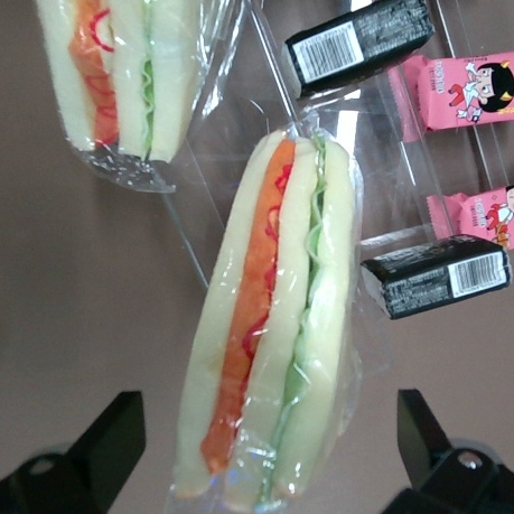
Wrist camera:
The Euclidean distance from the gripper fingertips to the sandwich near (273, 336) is 2.4 cm.
